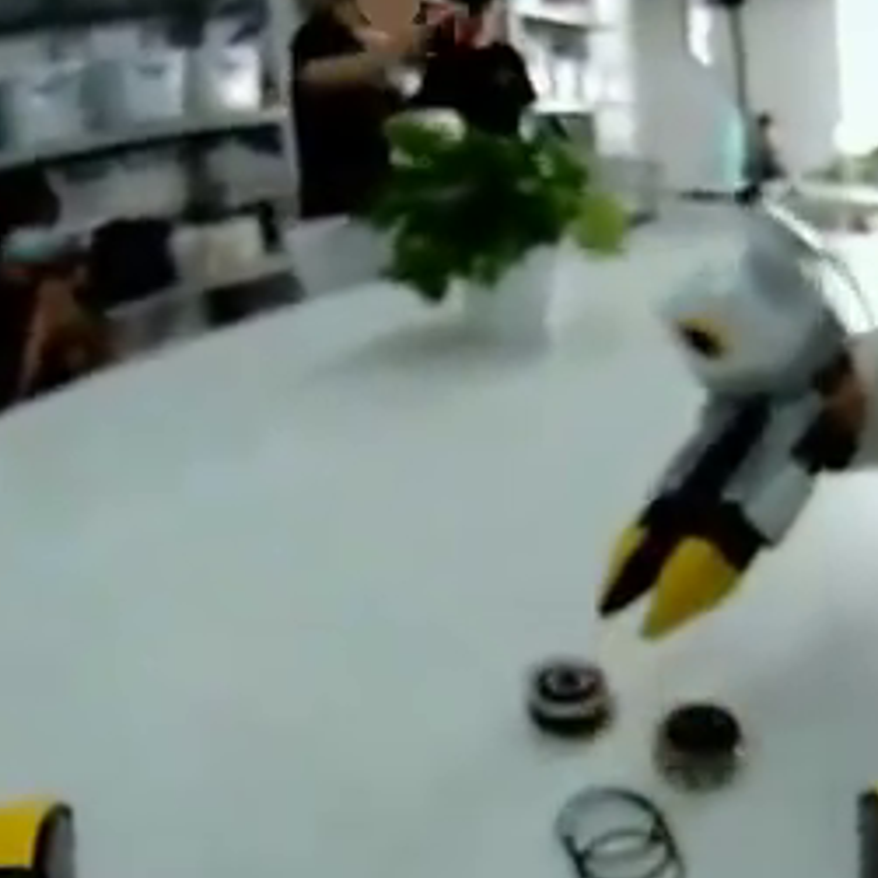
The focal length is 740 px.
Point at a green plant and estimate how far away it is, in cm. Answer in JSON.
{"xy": [470, 201], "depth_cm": 86.2}
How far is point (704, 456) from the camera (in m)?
0.354
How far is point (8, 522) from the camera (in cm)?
63.0
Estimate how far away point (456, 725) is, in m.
0.352
